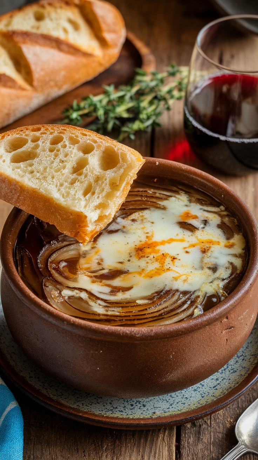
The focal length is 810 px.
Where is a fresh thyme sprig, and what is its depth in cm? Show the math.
Position in the image: (130, 103)
Edges: (63, 122), (186, 83)
Size in pixels = sqrt((186 - 63)**2 + (122 - 83)**2) = 129 px
Real size ~ 9.7 cm
Distance = focal length * real size / size in pixels = 810 * 9.7 / 129 = 60.9 cm
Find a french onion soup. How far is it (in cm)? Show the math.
Position in the image: (138, 259)
Edges: (20, 277), (245, 242)
Size in pixels = sqrt((245 - 20)**2 + (277 - 242)**2) = 228 px
Real size ~ 11.3 cm
Distance = focal length * real size / size in pixels = 810 * 11.3 / 228 = 40.1 cm
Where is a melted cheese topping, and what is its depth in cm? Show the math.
Position in the image: (159, 254)
Edges: (64, 280), (242, 234)
Size in pixels = sqrt((242 - 64)**2 + (280 - 234)**2) = 184 px
Real size ~ 9.2 cm
Distance = focal length * real size / size in pixels = 810 * 9.2 / 184 = 40.5 cm
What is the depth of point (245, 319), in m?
0.389
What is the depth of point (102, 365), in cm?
36.8
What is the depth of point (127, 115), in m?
0.595
